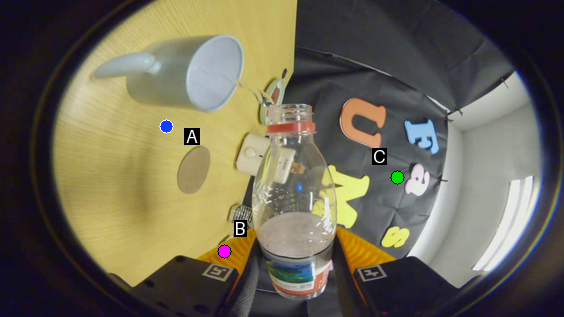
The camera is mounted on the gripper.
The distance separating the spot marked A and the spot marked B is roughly 8.9 inches.
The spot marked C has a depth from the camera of 34.7 inches.
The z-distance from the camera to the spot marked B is 3.7 inches.
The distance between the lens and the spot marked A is 8.5 inches.
